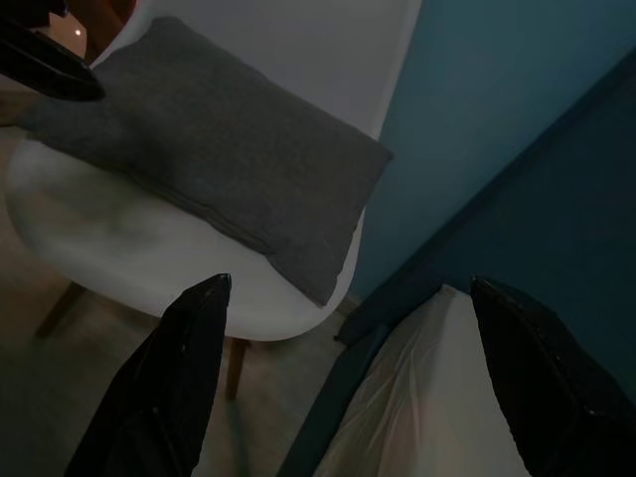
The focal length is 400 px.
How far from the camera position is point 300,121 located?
54.3 centimetres

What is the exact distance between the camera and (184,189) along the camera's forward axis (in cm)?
48.4

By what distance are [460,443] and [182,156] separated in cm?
47.4

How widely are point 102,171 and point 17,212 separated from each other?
0.102 m

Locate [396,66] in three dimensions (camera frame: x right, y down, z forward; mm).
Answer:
(120, -248, 595)

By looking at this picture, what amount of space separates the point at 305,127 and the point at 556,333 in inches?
19.39

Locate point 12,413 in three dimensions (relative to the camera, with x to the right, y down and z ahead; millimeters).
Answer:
(-567, 342, 740)

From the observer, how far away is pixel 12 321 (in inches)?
30.77

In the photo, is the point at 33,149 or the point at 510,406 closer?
the point at 510,406

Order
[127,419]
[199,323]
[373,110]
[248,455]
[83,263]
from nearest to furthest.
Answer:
[127,419], [199,323], [83,263], [373,110], [248,455]

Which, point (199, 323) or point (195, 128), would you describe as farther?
point (195, 128)

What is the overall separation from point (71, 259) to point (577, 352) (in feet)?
1.651

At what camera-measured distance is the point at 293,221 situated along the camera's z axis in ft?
1.586

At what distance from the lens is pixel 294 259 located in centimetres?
48.5

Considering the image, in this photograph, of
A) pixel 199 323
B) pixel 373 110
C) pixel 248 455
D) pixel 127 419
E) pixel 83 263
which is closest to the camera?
pixel 127 419

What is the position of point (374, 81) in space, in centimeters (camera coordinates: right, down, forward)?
(8.8, -22.8, 60.8)

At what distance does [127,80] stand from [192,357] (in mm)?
478

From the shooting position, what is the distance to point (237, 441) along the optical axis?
78.3 cm

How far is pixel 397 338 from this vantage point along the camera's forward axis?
0.703 metres

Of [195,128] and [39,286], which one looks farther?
[39,286]

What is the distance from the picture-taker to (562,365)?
0.236 feet

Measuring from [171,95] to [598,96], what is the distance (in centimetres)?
54.5

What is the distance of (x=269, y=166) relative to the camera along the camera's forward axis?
48.9 cm
